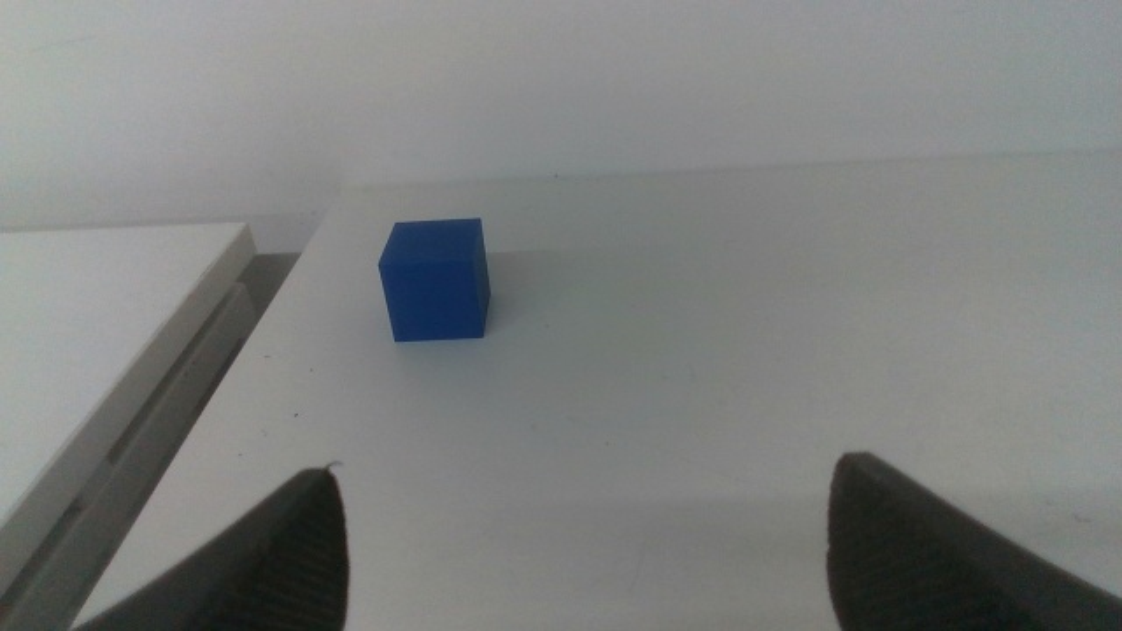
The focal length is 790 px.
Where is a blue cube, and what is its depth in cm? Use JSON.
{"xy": [435, 279], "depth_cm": 41.0}
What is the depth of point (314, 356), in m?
0.43
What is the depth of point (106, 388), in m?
0.41
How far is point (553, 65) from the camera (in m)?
0.57
